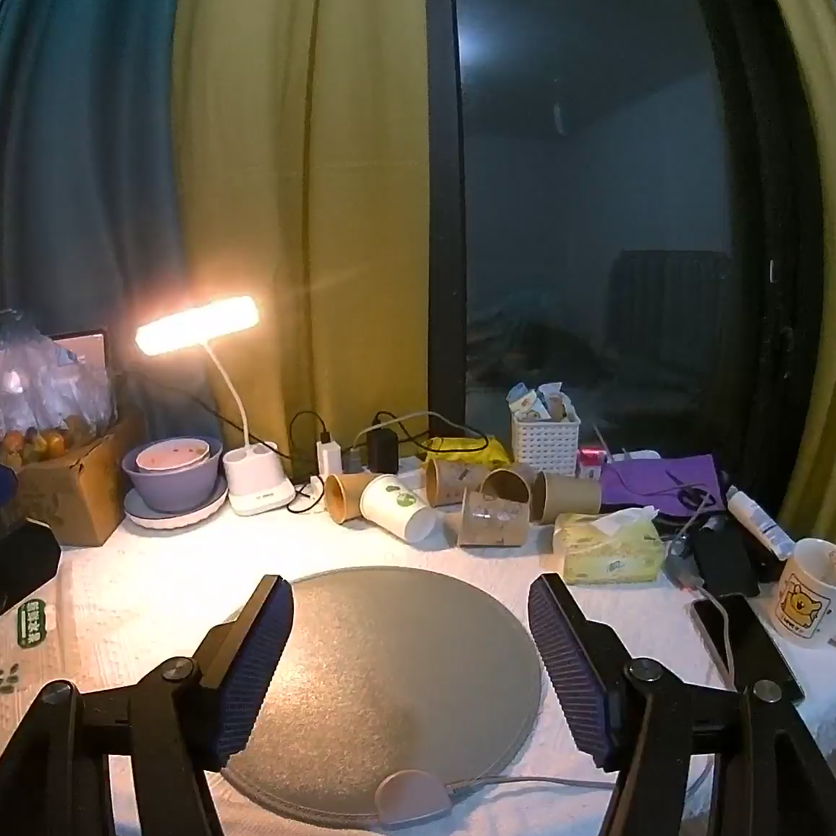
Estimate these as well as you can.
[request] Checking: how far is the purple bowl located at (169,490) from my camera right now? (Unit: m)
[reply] about 0.574 m
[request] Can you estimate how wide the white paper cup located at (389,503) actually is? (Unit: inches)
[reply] about 2.3 in
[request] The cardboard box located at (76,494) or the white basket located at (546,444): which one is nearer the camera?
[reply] the cardboard box
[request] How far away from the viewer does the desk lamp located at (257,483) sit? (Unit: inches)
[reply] about 26.4 in
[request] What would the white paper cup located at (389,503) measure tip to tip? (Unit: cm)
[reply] about 10.0 cm
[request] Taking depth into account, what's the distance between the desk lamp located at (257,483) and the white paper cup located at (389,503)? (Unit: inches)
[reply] about 9.4 in
